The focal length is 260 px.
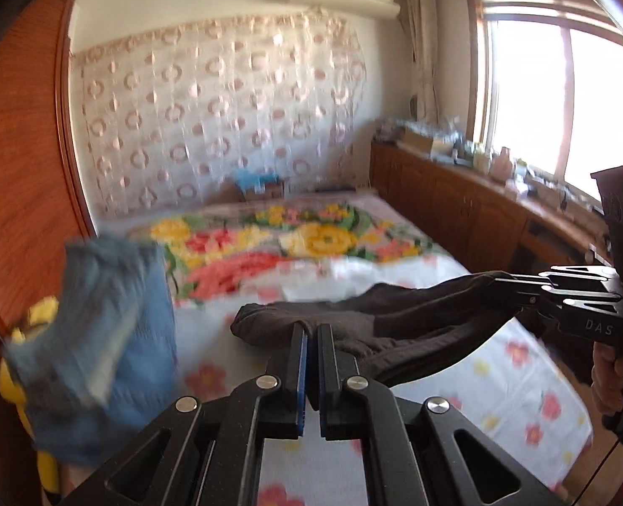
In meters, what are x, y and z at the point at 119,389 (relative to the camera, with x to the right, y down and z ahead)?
(-0.144, 0.098, 0.133)

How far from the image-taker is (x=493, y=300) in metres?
0.145

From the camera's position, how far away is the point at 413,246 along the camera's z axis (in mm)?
1029

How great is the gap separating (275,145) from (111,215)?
4.626 ft

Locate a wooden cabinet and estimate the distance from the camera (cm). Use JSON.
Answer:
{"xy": [453, 197], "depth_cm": 139.8}

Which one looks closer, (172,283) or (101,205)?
(172,283)

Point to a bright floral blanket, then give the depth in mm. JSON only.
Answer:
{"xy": [277, 247], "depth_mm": 1000}

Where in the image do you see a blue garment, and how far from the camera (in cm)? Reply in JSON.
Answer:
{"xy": [96, 323], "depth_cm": 13.1}

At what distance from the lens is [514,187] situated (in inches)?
41.27

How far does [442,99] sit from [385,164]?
2.475 ft

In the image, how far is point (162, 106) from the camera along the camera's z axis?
1.379 meters

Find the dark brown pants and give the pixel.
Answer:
(386, 319)

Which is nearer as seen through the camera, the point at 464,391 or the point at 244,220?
the point at 464,391

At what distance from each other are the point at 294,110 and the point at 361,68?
676 millimetres

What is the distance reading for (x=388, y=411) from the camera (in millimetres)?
59

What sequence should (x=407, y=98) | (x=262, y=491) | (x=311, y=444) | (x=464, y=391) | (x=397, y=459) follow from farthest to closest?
(x=407, y=98) → (x=464, y=391) → (x=311, y=444) → (x=262, y=491) → (x=397, y=459)

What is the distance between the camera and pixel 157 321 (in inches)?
8.24

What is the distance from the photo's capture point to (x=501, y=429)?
0.179 m

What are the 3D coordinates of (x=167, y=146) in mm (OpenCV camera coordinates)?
(-1018, -769, 1535)

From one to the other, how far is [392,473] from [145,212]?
213.4cm

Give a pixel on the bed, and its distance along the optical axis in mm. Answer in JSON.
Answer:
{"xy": [466, 390], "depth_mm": 232}

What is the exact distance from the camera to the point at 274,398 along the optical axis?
6.9 centimetres
